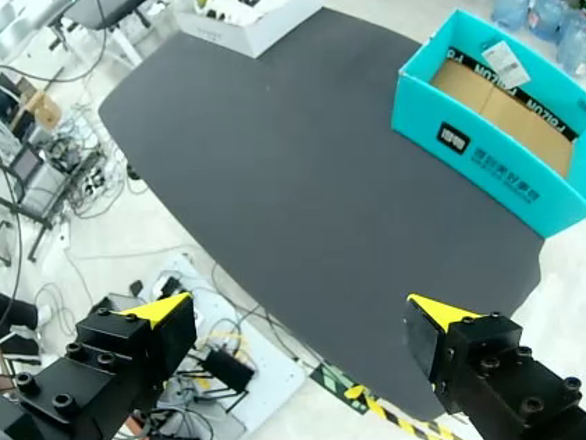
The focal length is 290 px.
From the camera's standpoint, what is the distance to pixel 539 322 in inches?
36.88

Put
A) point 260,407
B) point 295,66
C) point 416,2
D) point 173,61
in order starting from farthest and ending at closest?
point 416,2 → point 260,407 → point 173,61 → point 295,66

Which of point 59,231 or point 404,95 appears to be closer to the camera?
point 404,95

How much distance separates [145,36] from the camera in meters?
2.222

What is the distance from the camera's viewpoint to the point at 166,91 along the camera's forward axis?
0.704 metres

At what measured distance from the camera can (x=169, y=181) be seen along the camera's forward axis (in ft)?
1.976

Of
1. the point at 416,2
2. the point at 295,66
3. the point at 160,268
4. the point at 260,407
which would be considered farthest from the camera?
the point at 416,2

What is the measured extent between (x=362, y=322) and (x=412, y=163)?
30.2cm

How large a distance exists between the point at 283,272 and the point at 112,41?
310.4 centimetres

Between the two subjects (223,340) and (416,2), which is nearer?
(223,340)

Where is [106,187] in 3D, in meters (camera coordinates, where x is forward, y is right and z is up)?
(1.632, -1.212, 0.188)

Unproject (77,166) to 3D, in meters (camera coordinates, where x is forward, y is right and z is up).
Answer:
(1.634, -1.514, 0.338)

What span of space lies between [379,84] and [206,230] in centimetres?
48.2

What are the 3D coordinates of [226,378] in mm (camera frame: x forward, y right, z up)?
(1043, -269, -638)

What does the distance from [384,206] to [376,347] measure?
242mm

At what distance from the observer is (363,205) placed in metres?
0.509

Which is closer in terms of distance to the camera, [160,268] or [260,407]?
[260,407]

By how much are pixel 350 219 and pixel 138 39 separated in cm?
295.2

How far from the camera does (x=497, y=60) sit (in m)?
0.464

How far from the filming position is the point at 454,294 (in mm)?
432

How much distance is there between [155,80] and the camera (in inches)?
28.88

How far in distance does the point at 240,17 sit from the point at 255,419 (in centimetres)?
138.8

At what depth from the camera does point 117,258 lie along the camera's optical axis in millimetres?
1455
